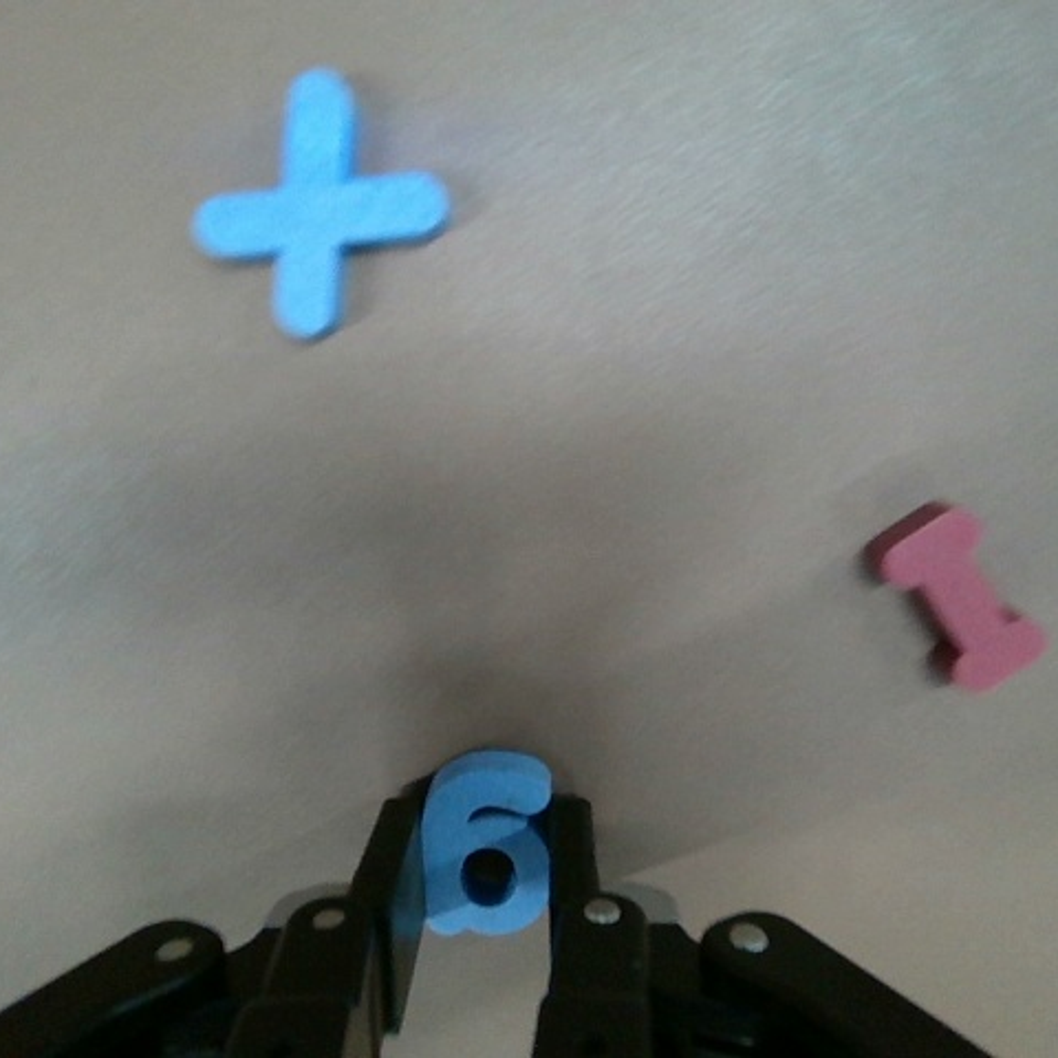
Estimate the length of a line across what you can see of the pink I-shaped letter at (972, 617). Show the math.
True size ≈ 3.3 cm
Endpoints: (909, 517), (1009, 675)
Size in the image = sqrt((1009 - 909)^2 + (675 - 517)^2) = 187 px
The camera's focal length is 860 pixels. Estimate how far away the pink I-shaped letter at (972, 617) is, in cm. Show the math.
Depth = focal length * true size / size in the image = 860 * 3.3 / 187 = 15.2 cm
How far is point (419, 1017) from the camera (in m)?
0.165
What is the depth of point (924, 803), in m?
0.156
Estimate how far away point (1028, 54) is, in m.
0.128
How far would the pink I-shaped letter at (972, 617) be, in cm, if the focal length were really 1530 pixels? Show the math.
Depth = focal length * true size / size in the image = 1530 * 3.3 / 187 = 27.0 cm
